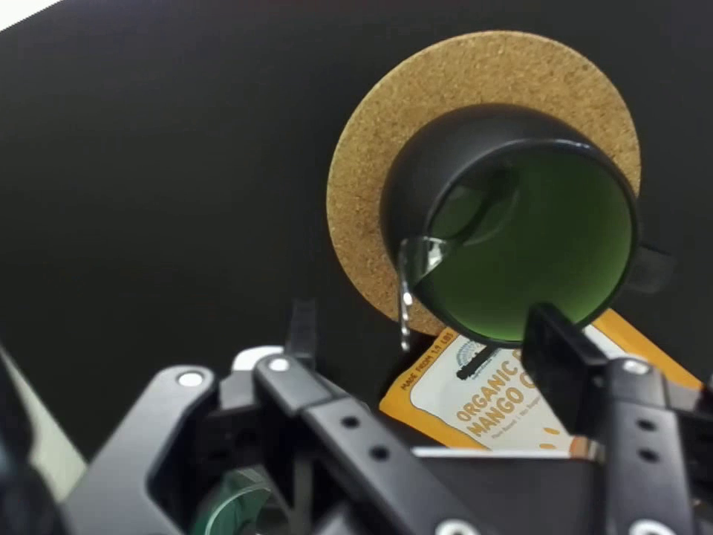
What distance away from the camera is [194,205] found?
0.328 metres

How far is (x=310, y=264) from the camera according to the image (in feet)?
1.132

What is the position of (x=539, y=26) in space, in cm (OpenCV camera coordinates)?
(10.0, -13.2, 30.7)

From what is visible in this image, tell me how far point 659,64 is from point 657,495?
0.307 metres

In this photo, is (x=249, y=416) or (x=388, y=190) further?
(x=388, y=190)

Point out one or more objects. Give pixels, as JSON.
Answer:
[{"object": "mug", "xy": [422, 166]}, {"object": "fork", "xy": [409, 270]}]

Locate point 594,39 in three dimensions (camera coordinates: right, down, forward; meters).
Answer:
(0.131, -0.126, 0.311)

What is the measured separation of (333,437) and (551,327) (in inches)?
3.23

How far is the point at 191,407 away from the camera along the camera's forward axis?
0.101 m

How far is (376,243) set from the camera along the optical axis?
331 mm

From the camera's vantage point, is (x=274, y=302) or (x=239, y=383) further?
(x=274, y=302)

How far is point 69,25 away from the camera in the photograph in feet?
0.956

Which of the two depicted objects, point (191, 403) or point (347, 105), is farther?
point (347, 105)

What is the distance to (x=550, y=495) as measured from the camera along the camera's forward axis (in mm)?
88

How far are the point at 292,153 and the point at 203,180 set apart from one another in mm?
56

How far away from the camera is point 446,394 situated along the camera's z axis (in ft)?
1.238

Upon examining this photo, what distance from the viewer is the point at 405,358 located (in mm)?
371

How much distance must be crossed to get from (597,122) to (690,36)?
0.068m
